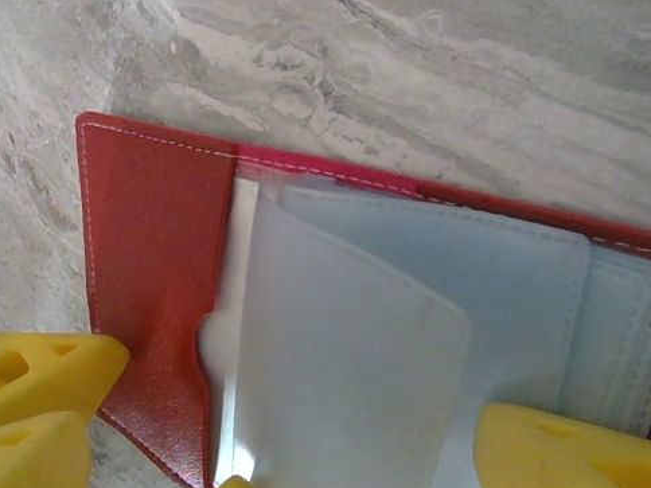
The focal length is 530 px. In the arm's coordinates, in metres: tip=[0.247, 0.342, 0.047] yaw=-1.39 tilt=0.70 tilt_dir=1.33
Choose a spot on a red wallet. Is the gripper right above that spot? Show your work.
Red wallet: at (156, 183)
Spot straight below the gripper: (326, 401)
Offset right in the image ≈ -0.057 m
Offset up in the image ≈ 0.041 m
Image right, in the arm's axes = (cos(yaw), sin(yaw)) = (cos(-1.39), sin(-1.39)) = (0.180, -0.984)
Image up, in the arm's axes = (-sin(yaw), cos(yaw)) = (0.984, 0.180)
Move = offset right × image right + offset up × image up = -0.057 × (0.180, -0.984) + 0.041 × (0.984, 0.180) = (0.030, 0.063) m
New position = tip + move = (0.247, 0.342) + (0.030, 0.063) = (0.277, 0.405) m
Distance to move = √(0.030² + 0.063²) = 0.070 m
Lined up (within 0.02 m)? 0.070 ≥ 0.02, so no
